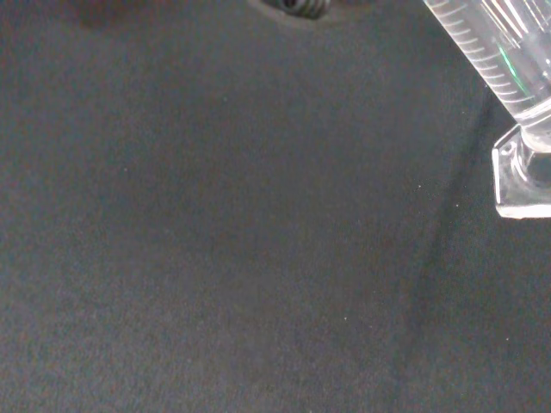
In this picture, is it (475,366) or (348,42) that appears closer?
(475,366)

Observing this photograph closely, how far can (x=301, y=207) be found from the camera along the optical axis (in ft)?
0.810

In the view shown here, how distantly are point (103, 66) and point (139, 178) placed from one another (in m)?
0.059

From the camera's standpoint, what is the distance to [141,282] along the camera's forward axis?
0.802ft

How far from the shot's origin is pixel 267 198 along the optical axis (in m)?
0.248

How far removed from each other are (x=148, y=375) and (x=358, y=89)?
0.542 feet

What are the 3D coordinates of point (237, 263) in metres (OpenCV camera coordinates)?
(-0.019, 0.026, 0.244)

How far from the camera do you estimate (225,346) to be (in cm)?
23.9

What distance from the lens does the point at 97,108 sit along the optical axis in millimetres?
256

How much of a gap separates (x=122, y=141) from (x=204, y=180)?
44 mm

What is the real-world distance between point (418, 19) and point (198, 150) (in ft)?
0.407

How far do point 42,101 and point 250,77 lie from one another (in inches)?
4.01

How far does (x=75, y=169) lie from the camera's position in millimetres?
253

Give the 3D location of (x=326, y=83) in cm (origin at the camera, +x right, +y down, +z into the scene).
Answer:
(2.4, -6.0, 25.5)

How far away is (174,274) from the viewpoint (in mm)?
244

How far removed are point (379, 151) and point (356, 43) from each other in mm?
54

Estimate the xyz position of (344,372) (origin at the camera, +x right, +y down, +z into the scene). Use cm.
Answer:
(3.0, 7.4, 23.6)

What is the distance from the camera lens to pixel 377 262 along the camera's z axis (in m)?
0.243

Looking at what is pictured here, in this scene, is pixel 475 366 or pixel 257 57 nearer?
pixel 475 366

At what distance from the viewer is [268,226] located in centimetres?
24.6
